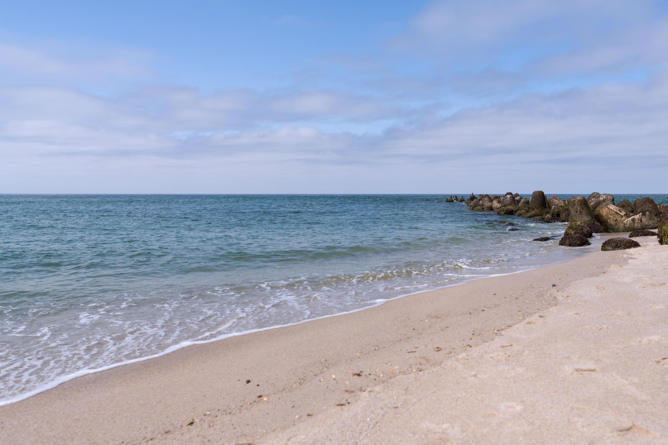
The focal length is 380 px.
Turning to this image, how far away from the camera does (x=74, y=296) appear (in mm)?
8781

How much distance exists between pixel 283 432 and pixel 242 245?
14.0 metres

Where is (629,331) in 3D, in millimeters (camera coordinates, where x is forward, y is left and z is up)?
(4758, -3722, -1369)

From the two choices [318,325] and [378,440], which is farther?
[318,325]

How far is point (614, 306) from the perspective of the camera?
237 inches

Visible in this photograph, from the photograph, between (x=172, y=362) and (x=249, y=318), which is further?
(x=249, y=318)

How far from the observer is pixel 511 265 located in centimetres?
1219

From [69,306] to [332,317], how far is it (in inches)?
225

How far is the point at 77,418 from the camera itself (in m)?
3.86

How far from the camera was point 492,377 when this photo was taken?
377cm

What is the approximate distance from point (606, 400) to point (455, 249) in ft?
43.7

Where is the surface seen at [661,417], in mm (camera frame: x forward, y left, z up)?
(2840, -2465, -1466)

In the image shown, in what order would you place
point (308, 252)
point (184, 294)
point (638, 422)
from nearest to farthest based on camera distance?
point (638, 422) → point (184, 294) → point (308, 252)

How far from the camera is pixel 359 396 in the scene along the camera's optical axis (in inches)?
148

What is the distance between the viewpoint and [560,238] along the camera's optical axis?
1998 cm

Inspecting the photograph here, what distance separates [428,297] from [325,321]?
8.39ft

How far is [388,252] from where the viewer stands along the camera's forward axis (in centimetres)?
1534

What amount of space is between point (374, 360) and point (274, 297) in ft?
14.6

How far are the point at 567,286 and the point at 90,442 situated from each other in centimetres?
849

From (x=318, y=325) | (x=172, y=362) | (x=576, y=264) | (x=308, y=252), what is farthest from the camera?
(x=308, y=252)

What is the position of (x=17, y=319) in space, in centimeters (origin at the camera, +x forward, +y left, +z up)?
(717, 601, -185)

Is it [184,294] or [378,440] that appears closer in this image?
[378,440]

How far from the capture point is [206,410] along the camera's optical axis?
3.81 meters
